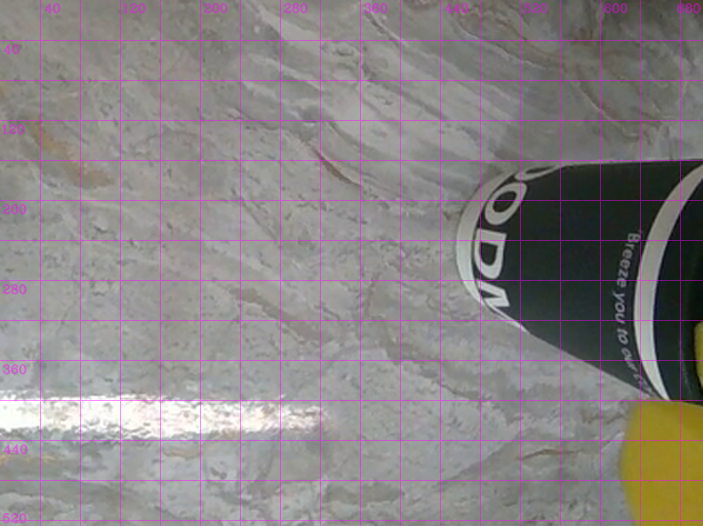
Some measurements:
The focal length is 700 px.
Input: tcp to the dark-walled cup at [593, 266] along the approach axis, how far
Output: Around 10.9 centimeters forward.
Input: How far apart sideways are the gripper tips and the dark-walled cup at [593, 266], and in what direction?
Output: 9.6 centimeters to the right to line up with the dark-walled cup at [593, 266].
